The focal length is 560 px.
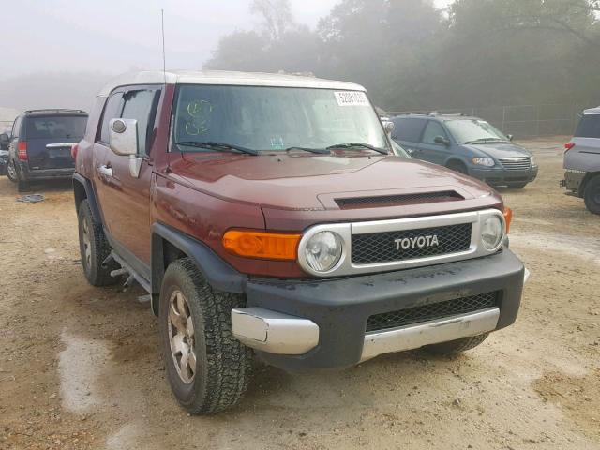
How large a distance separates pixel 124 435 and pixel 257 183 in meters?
1.53

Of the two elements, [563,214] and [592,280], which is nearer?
[592,280]

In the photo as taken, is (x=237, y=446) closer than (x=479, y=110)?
Yes

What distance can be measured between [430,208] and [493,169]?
9.33 metres

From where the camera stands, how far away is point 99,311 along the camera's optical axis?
490 cm

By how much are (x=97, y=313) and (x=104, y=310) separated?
80 millimetres

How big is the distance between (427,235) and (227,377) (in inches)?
50.0

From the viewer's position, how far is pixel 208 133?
3.68 metres

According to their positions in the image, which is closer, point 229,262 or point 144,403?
point 229,262

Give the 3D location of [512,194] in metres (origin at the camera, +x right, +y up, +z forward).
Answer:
(4.53, 0.65, 11.98)

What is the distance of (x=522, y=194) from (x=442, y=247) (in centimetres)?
986

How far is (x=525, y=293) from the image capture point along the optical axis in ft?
17.2

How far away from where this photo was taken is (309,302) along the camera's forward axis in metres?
2.54

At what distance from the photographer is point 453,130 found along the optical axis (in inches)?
478

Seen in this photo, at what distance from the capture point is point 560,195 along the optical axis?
38.5ft

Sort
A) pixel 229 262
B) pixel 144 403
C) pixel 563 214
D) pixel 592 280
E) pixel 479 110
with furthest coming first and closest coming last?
pixel 479 110 > pixel 563 214 > pixel 592 280 > pixel 144 403 > pixel 229 262

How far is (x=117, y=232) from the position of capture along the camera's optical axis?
459 centimetres

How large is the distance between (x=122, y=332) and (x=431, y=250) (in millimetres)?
2672

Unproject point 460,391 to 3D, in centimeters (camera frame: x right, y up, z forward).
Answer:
(99, -102, 344)

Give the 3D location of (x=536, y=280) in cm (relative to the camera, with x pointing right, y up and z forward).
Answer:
(239, -56, 566)

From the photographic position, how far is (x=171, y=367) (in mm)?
3342

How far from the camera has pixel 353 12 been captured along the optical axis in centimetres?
7369

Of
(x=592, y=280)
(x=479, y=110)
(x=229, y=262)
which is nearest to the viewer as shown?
(x=229, y=262)
